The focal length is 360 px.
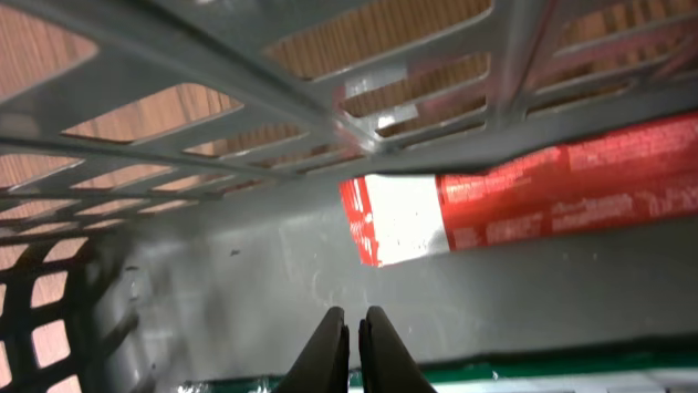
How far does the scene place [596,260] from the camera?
0.116 meters

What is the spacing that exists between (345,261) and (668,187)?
0.107 meters

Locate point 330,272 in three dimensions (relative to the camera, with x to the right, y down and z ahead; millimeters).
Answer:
(-8, 31, 148)

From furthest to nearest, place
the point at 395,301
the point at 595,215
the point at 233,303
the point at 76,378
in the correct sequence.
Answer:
the point at 76,378, the point at 233,303, the point at 395,301, the point at 595,215

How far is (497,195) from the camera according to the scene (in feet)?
0.377

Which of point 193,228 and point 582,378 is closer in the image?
point 582,378

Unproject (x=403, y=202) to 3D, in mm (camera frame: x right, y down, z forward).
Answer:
(19, 2, 124)

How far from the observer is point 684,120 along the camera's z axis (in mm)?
100

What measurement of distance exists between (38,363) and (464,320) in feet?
0.658

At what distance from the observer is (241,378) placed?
6.62 inches

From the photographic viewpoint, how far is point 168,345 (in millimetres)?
182

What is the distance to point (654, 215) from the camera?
0.340 ft

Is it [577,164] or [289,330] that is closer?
[577,164]

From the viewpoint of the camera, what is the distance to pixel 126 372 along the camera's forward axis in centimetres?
19.3

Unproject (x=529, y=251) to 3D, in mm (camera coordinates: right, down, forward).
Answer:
(62, 19, 123)

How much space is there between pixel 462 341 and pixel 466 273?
2.5 cm

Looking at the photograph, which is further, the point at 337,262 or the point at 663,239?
the point at 337,262

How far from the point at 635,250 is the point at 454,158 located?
0.064 m

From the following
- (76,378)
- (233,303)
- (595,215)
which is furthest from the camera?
(76,378)

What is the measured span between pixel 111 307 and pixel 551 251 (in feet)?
0.697

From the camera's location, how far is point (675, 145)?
10.0 cm

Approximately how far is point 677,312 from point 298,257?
0.434ft

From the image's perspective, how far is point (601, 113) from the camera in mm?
112
